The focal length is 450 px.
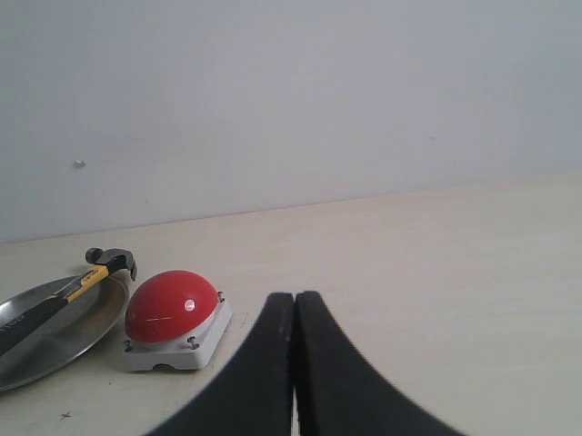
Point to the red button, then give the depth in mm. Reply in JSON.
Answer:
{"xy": [170, 304], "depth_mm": 427}

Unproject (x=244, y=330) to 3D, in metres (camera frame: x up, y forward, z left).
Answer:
(-0.131, 0.456, 0.046)

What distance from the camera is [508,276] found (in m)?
0.453

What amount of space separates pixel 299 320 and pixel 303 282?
0.421m

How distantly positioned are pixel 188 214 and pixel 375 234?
0.329 metres

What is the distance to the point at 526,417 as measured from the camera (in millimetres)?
310

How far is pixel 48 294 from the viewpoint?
1.919 feet

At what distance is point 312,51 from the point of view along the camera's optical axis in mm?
612

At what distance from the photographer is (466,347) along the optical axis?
377 mm

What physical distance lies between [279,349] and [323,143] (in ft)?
1.947

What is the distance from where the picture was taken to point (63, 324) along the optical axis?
1.739ft

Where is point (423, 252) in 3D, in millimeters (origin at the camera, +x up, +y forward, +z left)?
(-61, 521, -155)

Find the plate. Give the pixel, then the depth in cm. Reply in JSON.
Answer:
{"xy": [83, 332], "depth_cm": 50.7}

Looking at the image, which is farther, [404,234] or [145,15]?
[145,15]

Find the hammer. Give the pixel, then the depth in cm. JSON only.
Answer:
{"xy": [77, 283], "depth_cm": 55.6}

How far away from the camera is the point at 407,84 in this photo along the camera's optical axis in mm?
615

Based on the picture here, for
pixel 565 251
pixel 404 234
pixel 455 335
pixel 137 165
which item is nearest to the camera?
pixel 455 335

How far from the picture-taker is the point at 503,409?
12.57 inches

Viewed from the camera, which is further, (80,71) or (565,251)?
(80,71)

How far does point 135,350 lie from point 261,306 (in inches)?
5.22
